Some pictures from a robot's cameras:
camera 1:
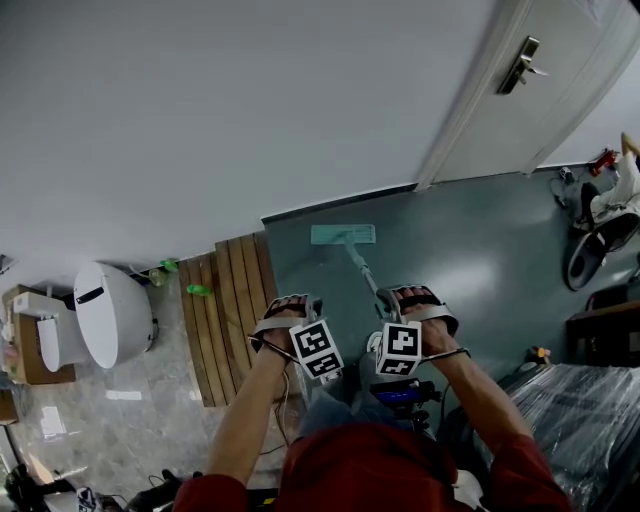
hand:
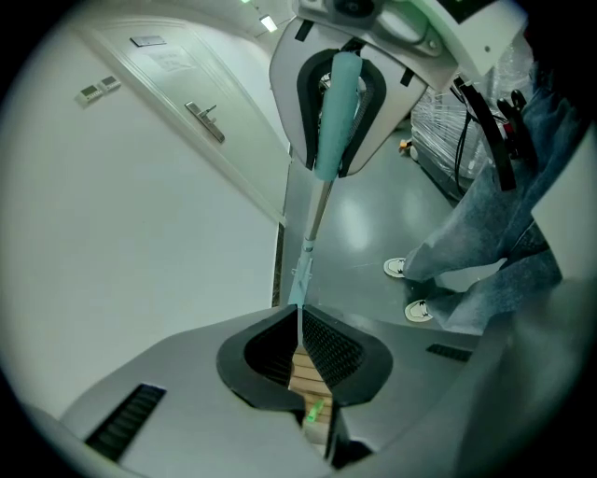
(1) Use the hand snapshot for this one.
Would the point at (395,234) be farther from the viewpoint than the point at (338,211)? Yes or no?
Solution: No.
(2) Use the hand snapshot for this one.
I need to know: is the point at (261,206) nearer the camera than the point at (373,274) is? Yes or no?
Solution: No.
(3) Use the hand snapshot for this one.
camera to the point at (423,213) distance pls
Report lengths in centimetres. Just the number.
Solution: 90.1
